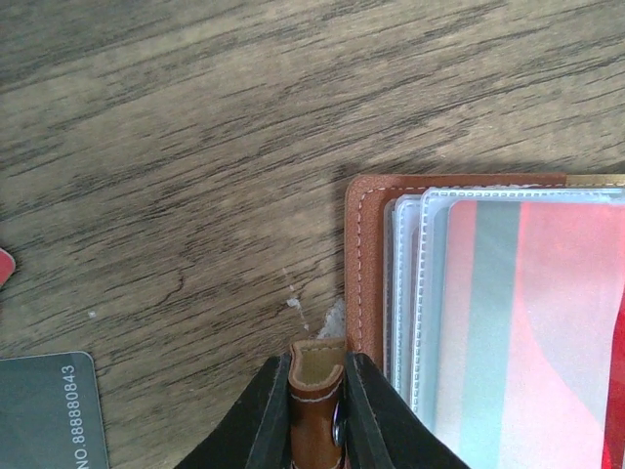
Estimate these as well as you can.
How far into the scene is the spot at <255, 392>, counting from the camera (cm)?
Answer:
approx. 7.2 centimetres
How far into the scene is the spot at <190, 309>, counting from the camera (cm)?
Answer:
approx. 9.3 centimetres
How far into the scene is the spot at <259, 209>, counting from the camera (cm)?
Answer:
approx. 9.3 centimetres
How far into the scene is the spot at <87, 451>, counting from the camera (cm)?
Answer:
approx. 9.3 centimetres
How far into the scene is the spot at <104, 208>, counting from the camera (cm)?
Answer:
approx. 8.8 centimetres
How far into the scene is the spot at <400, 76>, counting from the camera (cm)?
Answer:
approx. 9.4 centimetres
